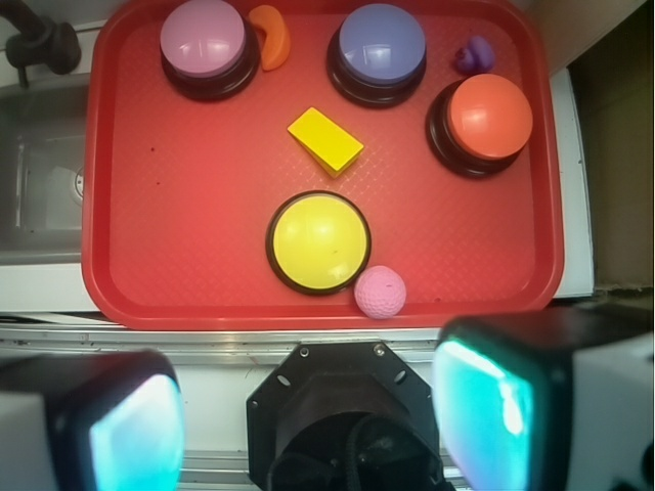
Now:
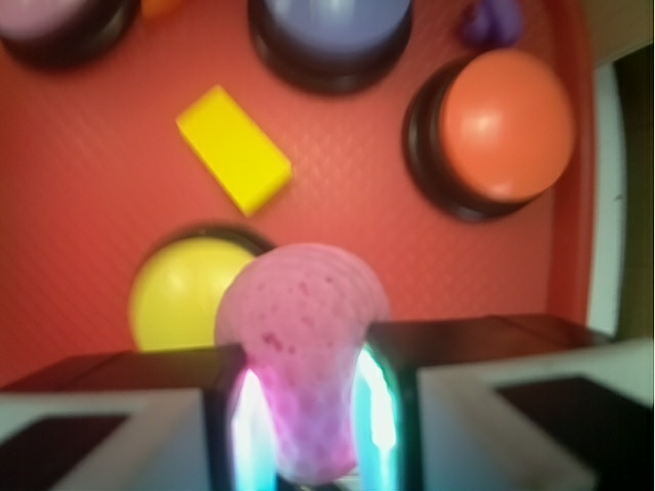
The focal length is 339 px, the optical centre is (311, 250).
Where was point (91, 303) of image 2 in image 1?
[237, 243]
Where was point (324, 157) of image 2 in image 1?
[379, 146]
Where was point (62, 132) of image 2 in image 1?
[216, 139]
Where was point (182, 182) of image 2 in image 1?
[292, 166]
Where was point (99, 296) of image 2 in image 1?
[242, 238]
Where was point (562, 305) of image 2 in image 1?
[544, 231]
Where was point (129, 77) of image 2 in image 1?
[256, 104]
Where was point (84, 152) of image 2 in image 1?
[230, 151]
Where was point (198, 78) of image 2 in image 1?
[298, 103]
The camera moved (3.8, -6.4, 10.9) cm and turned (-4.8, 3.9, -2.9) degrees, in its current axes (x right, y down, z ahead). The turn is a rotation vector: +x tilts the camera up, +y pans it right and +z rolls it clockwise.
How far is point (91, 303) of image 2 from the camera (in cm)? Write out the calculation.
Same point in image 1: (237, 243)
Lens distortion: too large to triangulate
Estimated depth ≈ 18.3 cm
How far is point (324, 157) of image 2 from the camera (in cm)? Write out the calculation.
Same point in image 1: (379, 146)
Lens distortion: small
Without the rotation = (379, 146) rotated by (4.8, -3.9, 2.9) degrees = (363, 119)
Shift in x = 363 − 324 = 39 px
Pixels from centre = 363 − 311 = 52 px
Depth = (focal length × move right − pixels from centre × move ahead) ÷ shift = (339 × 3.8 − 52 × 10.9) ÷ 39 = (1288.2 − 566.8) ÷ 39 = 721.4 ÷ 39 = 18.5 cm
